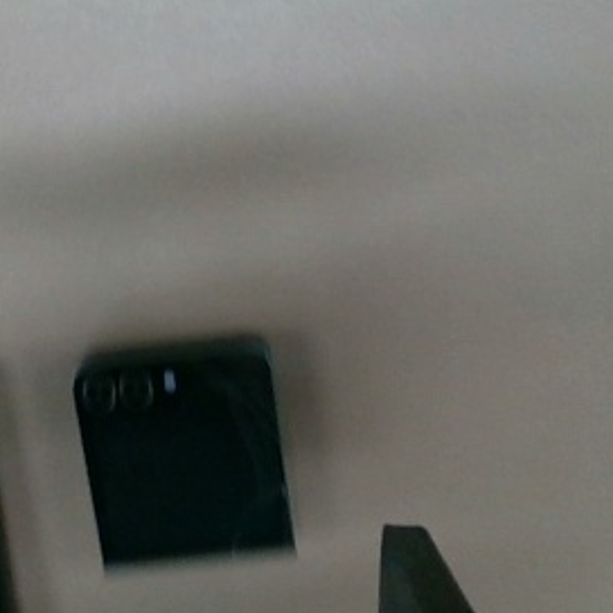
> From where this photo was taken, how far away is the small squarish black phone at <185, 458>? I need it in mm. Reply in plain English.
312 millimetres from the camera.
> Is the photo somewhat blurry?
Yes, the photo is somewhat blurry.
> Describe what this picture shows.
A dark, squarish phone lies on a plain greyish-beige surface, with a dark gripper tip poking in at the bottom edge.
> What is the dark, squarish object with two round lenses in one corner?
A black phone, likely a folded flip phone
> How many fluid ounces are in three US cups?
24 fluid ounces
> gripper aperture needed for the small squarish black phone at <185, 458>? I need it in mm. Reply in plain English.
About 69 millimetres, judging by the image.
